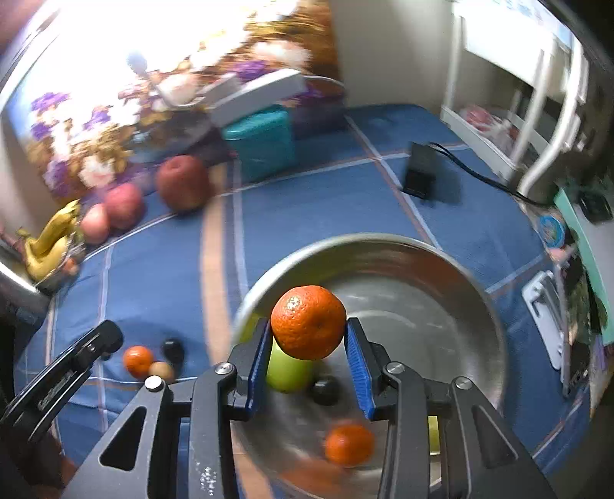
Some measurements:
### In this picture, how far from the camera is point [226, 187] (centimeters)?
About 30.5 cm from the camera.

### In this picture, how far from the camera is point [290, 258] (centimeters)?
About 20.1 cm from the camera.

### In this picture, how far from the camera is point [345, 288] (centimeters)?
About 21.4 cm from the camera.

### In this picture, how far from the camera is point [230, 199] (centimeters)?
About 28.9 cm from the camera.

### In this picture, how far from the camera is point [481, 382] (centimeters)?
About 14.2 cm from the camera.

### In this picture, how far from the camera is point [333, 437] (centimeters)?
About 13.8 cm from the camera.

